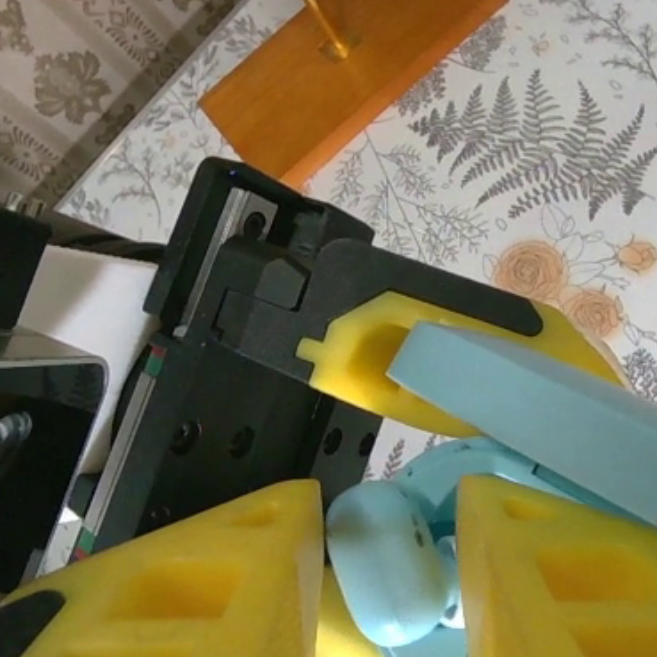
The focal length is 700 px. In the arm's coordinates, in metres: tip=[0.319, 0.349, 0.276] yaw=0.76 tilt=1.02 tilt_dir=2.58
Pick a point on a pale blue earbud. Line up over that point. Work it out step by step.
Pale blue earbud: at (380, 570)
Where the gripper would land: (405, 518)
Error right in the image ~ -0.003 m
Error up in the image ~ -0.006 m
Image right, in the arm's axes = (cos(yaw), sin(yaw)) = (cos(0.76), sin(0.76)) = (0.725, 0.689)
Image up, in the arm's axes = (-sin(yaw), cos(yaw)) = (-0.689, 0.725)
Move = error right * image right + error up * image up = -0.003 * (0.725, 0.689) + (-0.006) * (-0.689, 0.725) = (0.002, -0.006) m
Goal = tip + move = (0.319, 0.349) + (0.002, -0.006) = (0.321, 0.343) m
Length of the move = sqrt(0.002**2 + (-0.006)**2) = 0.006 m
Lined up before moving (within 0.02 m)? 0.006 < 0.02, so yes
